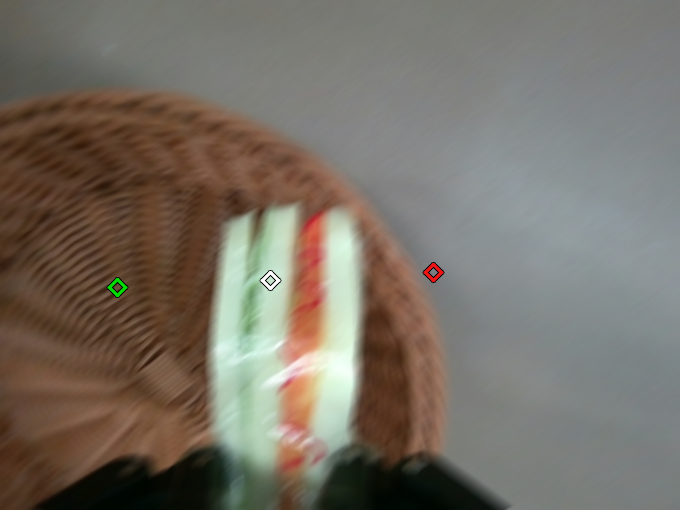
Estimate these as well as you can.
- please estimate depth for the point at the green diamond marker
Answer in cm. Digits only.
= 21.8
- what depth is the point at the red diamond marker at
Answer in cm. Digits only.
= 23.3
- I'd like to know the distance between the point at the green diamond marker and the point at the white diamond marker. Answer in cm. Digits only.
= 12.9
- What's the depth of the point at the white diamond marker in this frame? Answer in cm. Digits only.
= 13.2
